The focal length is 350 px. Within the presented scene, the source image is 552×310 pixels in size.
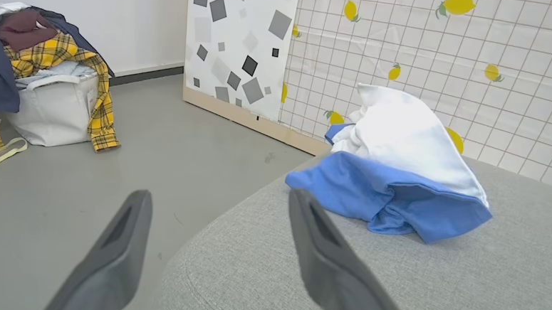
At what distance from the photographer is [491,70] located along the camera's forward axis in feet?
3.320

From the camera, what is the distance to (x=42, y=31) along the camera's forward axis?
3.283ft

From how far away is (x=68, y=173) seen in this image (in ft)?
3.374

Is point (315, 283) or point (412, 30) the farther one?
point (412, 30)

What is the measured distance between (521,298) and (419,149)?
0.157m

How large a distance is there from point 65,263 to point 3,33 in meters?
0.747

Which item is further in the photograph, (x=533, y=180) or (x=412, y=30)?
(x=412, y=30)

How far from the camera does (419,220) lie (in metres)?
0.378

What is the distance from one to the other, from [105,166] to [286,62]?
0.744 metres

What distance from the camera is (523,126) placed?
1.008 meters

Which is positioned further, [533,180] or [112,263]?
[533,180]

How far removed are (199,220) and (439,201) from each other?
2.263ft

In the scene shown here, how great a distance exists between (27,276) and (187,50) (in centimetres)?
117.4

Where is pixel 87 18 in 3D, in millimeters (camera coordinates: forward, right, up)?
(1522, -871, 648)

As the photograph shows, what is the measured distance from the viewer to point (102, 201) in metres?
0.943

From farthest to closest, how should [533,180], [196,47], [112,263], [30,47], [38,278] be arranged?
[196,47] > [30,47] > [38,278] > [533,180] > [112,263]

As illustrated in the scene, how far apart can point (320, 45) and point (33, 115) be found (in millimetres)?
998

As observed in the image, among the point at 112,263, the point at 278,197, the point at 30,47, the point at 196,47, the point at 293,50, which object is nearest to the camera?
the point at 112,263

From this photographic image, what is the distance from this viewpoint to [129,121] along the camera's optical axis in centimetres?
143.8

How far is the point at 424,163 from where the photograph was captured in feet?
1.265

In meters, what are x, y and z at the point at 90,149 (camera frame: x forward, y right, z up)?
(1.183, -0.673, 0.025)

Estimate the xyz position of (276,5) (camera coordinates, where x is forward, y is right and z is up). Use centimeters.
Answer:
(127.0, -0.3, 52.4)

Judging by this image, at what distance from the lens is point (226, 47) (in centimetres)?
144.2
